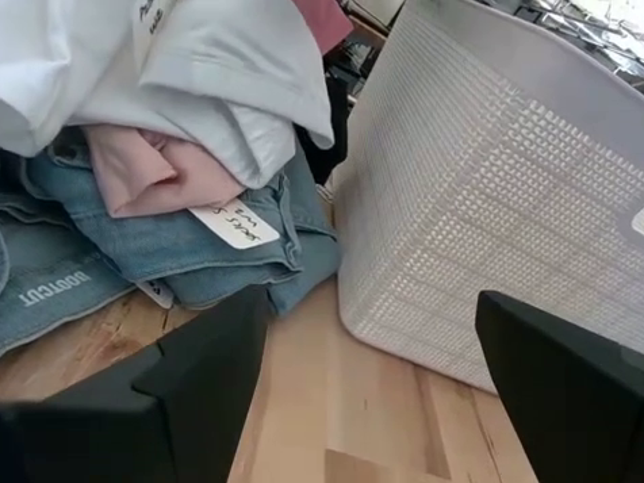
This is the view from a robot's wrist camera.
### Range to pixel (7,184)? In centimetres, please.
23.7cm or so.

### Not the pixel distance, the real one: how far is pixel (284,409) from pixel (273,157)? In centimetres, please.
Approximately 14.4cm.

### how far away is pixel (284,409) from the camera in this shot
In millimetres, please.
That's 245mm.

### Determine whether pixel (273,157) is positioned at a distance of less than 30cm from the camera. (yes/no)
yes

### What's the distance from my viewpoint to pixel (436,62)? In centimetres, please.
The depth is 32.4cm.

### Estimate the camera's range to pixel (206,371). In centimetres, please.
Somewhere near 7.4cm.

